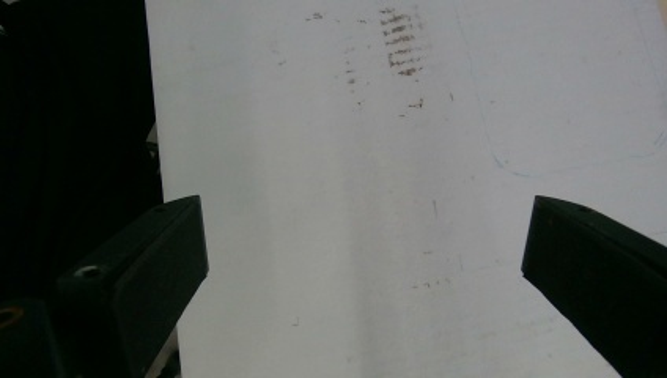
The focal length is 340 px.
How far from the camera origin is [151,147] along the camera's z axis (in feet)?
1.56

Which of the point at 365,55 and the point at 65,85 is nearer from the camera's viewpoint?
the point at 365,55

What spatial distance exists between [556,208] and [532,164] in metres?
0.27

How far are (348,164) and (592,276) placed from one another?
24.6 centimetres

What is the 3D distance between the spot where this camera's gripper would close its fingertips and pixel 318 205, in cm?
19.5

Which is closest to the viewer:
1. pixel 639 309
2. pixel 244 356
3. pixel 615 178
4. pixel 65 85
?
pixel 639 309

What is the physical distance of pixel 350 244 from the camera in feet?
0.99

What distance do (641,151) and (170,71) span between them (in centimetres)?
44.7

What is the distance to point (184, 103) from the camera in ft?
1.04

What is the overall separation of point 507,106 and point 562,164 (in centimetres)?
7.4

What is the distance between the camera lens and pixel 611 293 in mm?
68

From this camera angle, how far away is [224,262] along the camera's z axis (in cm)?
29.7

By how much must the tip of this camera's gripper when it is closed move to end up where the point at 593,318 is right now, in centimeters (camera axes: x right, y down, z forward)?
(4.7, 2.1, -4.0)

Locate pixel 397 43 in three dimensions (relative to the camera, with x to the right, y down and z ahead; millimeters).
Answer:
(62, -140, 329)

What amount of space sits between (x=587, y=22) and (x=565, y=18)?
0.072 ft

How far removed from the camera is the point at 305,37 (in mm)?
328

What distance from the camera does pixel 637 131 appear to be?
0.32 meters

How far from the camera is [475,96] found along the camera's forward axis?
0.32m

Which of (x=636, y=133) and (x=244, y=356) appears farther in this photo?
(x=636, y=133)

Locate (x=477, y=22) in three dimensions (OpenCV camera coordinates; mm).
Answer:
(142, -163, 334)

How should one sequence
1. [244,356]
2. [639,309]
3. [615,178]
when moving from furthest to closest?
[615,178], [244,356], [639,309]

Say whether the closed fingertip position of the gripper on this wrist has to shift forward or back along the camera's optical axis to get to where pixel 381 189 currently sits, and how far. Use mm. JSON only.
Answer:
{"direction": "forward", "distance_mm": 196}

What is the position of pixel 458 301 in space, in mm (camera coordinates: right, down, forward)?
(109, 98, 296)

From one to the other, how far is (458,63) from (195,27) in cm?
25.5

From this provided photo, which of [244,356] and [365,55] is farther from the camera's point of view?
[365,55]

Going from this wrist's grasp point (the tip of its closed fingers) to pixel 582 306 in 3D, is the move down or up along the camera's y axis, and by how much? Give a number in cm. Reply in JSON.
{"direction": "down", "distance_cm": 2.0}

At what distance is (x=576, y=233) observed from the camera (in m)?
0.07
